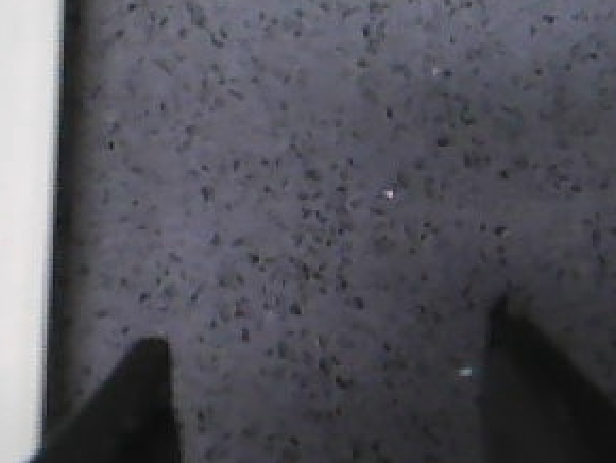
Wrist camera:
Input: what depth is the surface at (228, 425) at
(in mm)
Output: It's about 234 mm away.
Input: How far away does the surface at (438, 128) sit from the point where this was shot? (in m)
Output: It's roughly 0.245 m from the lens.
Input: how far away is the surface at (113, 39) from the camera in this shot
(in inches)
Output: I'd say 9.7 in.
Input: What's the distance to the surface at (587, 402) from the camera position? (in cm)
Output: Maybe 9.6 cm.
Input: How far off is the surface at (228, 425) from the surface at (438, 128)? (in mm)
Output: roughly 82 mm
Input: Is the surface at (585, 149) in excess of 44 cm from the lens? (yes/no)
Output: No
